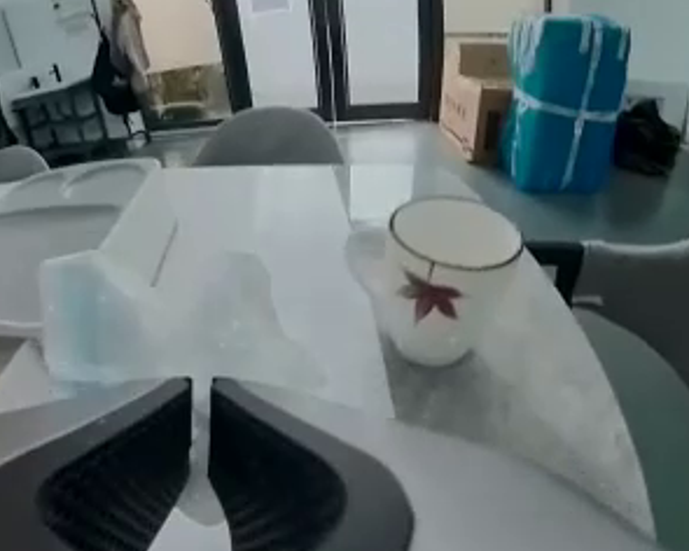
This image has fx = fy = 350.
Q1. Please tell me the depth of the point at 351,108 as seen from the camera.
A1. 2.63 metres

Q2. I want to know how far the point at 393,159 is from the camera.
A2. 2.24 metres

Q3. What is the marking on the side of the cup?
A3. A dark red leaf

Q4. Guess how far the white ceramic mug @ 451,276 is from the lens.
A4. 0.19 metres

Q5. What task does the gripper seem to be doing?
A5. Probably getting ready to pick something up from the table

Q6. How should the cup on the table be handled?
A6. Grip it gently and keep it upright, since it could break if dropped.

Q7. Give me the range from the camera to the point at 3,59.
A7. 1.64 metres

